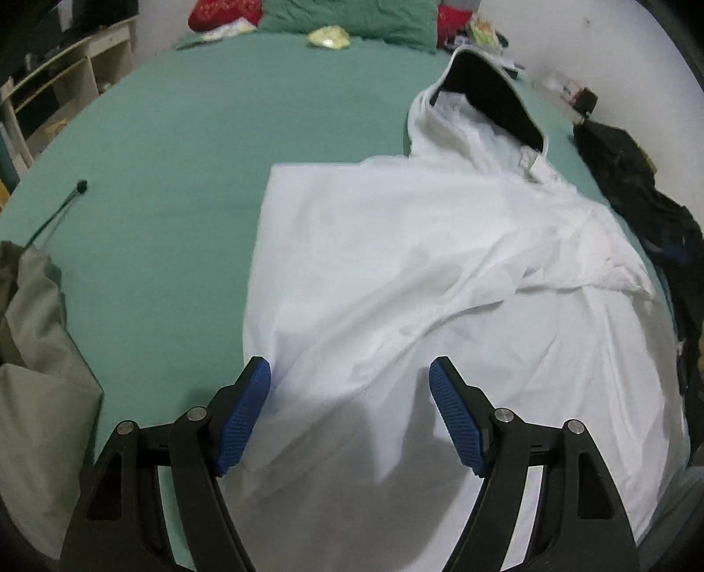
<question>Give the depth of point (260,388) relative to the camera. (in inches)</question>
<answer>That's 4.0 inches.</answer>
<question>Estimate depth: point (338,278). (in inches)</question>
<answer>Roughly 5.9 inches from the viewpoint.</answer>
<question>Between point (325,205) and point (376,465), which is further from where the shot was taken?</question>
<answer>Point (325,205) is further away.</answer>
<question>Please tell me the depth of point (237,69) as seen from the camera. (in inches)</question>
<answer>Estimated at 13.3 inches.</answer>
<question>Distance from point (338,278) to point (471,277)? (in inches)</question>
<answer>3.2 inches</answer>
